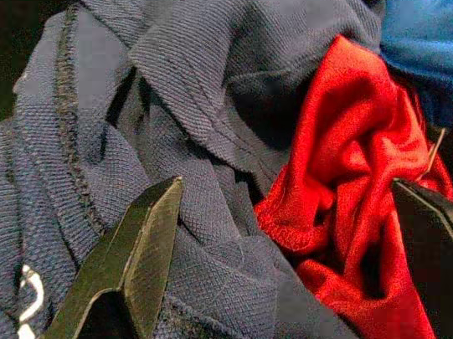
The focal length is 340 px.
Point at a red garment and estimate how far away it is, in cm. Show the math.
Pixel: (350, 166)
Endpoints: (343, 316), (369, 51)
Span in the image = √((369 - 343)² + (316 - 51)²) = 266 px
Real span ≈ 9.7 cm
Distance = focal length · real span / span in the image = 340 · 9.7 / 266 = 12.4 cm
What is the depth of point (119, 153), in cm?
10.4
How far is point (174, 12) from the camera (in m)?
0.111
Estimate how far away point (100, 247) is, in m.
0.071
